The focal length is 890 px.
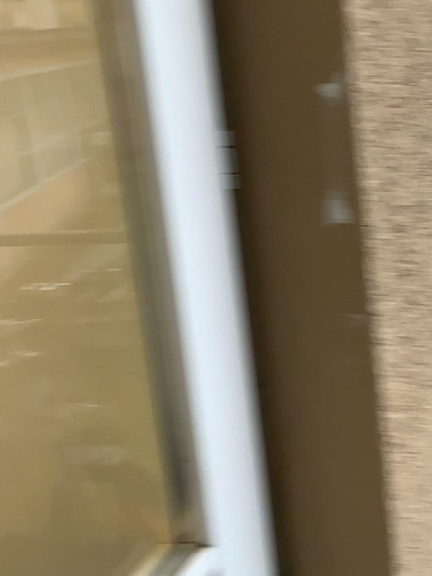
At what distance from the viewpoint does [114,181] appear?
87cm

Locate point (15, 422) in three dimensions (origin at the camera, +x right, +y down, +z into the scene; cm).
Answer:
(-30, 20, 137)

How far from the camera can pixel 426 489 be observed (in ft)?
3.83

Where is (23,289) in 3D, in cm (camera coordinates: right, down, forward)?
(-27, 0, 128)

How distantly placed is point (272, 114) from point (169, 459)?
0.37 metres

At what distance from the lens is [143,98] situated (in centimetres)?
82

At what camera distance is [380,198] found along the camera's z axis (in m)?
0.98

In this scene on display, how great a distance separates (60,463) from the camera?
135 cm

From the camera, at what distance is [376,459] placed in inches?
40.0

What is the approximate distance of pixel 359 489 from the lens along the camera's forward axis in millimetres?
1042

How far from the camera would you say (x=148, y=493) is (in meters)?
1.23

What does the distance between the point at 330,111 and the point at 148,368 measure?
33 cm

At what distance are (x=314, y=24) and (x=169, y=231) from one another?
10.4 inches

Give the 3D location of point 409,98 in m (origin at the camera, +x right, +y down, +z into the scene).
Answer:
(0.23, -0.22, 1.02)

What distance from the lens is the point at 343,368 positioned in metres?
1.00
